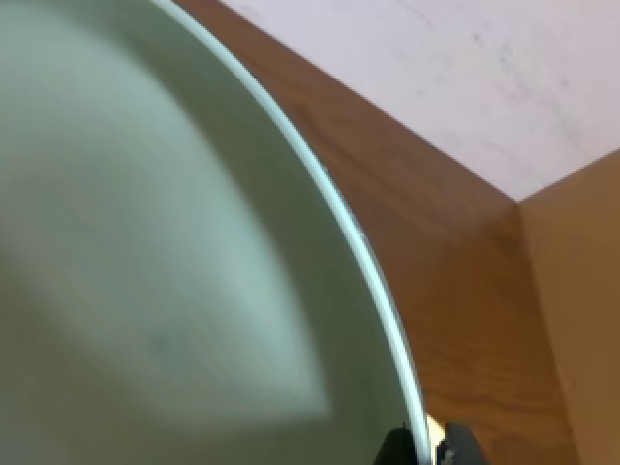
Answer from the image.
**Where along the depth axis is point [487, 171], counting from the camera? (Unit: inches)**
31.6 inches.

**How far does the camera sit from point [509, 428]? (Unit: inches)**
23.4 inches.

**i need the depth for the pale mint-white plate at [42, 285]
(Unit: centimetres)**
14.4 centimetres.

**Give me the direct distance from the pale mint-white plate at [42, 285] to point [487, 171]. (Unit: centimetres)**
72.3 centimetres.

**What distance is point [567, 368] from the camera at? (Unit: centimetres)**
71.2 centimetres.

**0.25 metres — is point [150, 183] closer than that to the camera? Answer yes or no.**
Yes.

